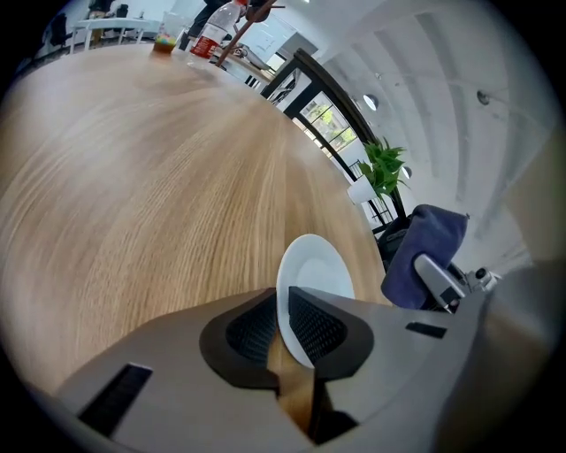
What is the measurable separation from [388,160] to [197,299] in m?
0.582

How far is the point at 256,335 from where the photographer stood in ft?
0.232

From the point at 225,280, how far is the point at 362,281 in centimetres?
28.6

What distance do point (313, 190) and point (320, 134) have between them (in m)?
0.576

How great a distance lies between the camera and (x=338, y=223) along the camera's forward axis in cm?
28.4

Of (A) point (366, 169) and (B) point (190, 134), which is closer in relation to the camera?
(B) point (190, 134)

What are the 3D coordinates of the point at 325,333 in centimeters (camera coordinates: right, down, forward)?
(2.5, 6.3, 6.3)

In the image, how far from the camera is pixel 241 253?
10.4 centimetres

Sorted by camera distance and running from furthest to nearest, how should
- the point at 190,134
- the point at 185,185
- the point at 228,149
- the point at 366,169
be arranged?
1. the point at 366,169
2. the point at 228,149
3. the point at 190,134
4. the point at 185,185

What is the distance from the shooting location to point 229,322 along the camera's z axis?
0.054m

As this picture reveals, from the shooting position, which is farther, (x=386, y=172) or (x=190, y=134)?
(x=386, y=172)

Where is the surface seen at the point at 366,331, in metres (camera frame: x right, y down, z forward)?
(0.035, 0.045, 0.041)

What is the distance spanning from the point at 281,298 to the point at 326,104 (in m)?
6.096

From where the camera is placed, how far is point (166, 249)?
0.223 ft

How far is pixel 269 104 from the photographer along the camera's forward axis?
14.61 inches

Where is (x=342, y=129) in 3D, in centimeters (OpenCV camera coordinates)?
(230.8, -363.0, 420.6)

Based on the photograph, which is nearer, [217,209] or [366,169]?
[217,209]

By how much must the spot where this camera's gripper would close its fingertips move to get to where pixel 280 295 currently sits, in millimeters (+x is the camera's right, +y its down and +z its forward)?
(-9, 9, 1)

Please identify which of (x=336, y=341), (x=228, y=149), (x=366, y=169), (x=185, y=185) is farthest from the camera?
(x=366, y=169)

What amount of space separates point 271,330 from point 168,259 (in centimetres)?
9.1

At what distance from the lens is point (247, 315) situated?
66mm

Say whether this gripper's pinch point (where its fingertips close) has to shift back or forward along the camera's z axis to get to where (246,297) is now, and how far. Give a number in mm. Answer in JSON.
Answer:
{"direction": "back", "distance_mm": 25}

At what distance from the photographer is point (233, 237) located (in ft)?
0.347

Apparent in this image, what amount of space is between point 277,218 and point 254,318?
0.103 m

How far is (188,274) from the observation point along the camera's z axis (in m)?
0.072

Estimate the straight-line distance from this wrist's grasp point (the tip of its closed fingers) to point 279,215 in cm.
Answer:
8.0

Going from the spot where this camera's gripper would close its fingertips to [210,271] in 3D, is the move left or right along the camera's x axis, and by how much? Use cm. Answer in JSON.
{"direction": "left", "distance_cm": 5.7}
